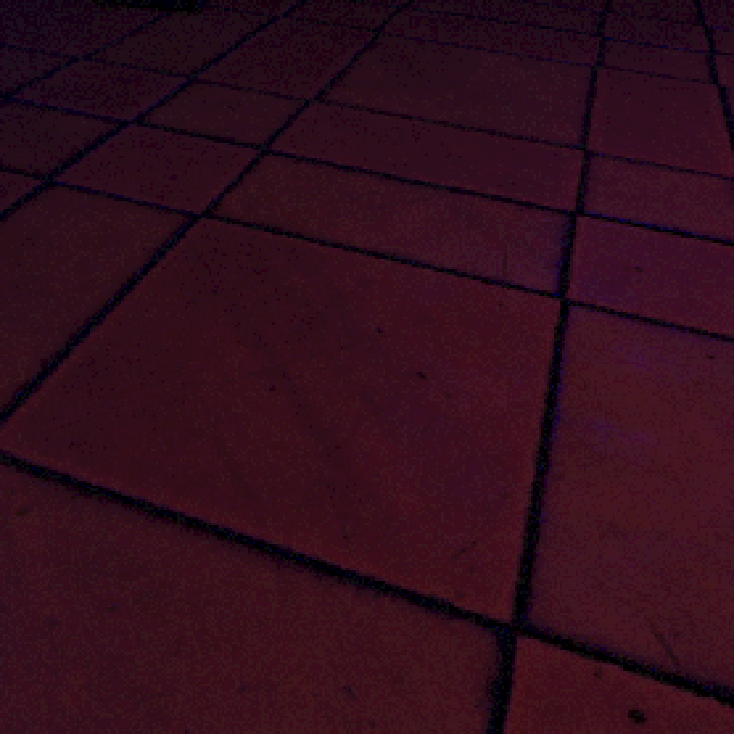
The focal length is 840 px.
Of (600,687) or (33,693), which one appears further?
(600,687)

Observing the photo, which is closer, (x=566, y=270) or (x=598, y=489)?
(x=598, y=489)

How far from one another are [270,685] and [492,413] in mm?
668

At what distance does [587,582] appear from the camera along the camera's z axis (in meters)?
1.33

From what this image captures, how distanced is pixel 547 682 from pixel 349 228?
1.19 meters

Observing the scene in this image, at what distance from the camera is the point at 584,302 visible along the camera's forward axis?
1.93 metres

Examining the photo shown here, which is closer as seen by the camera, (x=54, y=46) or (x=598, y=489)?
(x=598, y=489)

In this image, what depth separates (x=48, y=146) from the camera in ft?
7.44

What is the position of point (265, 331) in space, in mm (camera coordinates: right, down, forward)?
(-213, -82, 1711)

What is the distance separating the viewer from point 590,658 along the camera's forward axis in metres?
1.23

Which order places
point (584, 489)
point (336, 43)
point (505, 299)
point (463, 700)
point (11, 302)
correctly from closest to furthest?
point (463, 700)
point (584, 489)
point (11, 302)
point (505, 299)
point (336, 43)

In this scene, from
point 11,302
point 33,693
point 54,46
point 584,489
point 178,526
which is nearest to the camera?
point 33,693

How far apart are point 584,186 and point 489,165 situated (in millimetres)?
270

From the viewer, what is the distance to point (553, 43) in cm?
349

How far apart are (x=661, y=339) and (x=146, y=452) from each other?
3.59 feet

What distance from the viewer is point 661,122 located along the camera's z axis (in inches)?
113

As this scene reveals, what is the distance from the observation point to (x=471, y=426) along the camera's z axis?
1.56 m

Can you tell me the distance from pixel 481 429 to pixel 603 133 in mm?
1564

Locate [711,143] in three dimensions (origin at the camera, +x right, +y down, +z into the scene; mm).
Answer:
(1086, -731, 2753)

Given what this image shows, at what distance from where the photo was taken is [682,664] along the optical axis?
4.09ft

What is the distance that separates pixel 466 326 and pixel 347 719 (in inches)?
35.4

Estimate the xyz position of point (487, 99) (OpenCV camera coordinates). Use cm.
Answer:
(41, -95, 290)

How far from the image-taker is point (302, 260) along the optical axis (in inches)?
76.4
